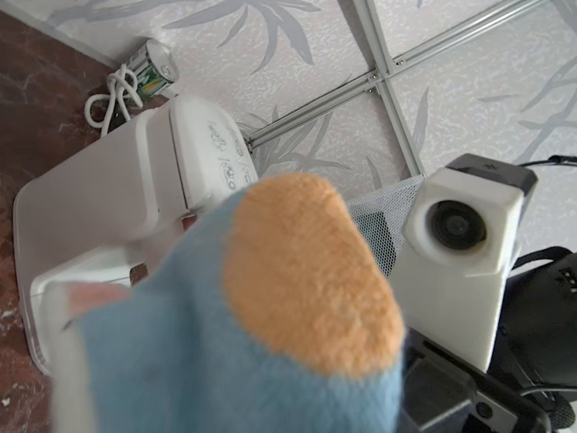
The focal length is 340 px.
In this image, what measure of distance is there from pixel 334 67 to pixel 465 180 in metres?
0.74

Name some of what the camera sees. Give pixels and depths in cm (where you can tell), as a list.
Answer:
- white coffee machine [101,191]: 26.7 cm
- cloth [230,392]

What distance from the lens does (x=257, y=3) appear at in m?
0.55

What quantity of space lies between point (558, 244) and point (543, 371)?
0.68 metres

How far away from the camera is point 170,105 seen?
0.25 m

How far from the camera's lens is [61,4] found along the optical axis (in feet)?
1.38

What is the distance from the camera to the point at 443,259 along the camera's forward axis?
14.5 centimetres

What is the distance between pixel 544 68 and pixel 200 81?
716 millimetres

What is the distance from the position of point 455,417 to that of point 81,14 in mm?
592

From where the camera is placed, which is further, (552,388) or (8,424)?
(8,424)

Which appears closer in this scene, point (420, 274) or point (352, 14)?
point (420, 274)

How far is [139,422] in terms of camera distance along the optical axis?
6.3cm

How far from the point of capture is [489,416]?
15.7 cm

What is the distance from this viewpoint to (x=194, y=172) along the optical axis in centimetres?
23.8

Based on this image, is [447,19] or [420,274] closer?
[420,274]

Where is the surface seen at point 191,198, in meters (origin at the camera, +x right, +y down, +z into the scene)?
(-0.071, -0.012, 0.236)

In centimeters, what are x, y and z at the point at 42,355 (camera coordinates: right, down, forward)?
(-24.0, 12.7, 30.2)

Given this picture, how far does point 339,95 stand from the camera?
0.90 meters
